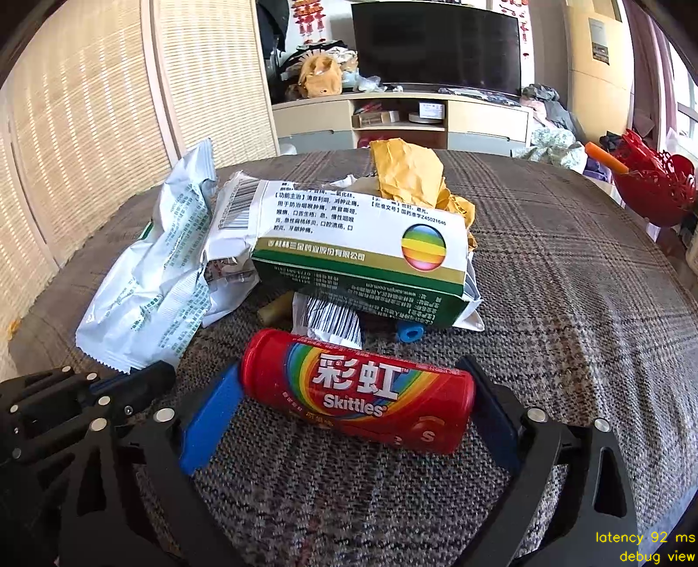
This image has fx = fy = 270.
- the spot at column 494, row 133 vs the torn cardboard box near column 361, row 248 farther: The spot at column 494, row 133.
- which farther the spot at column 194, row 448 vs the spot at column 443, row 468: The spot at column 443, row 468.
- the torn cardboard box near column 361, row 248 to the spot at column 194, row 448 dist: 95 millimeters.
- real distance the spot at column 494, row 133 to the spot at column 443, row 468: 1495 millimeters.
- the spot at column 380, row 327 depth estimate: 141 millimeters.
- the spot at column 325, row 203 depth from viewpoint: 108 millimeters.
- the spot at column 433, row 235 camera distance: 110 millimeters.
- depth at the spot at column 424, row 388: 84 millimeters.
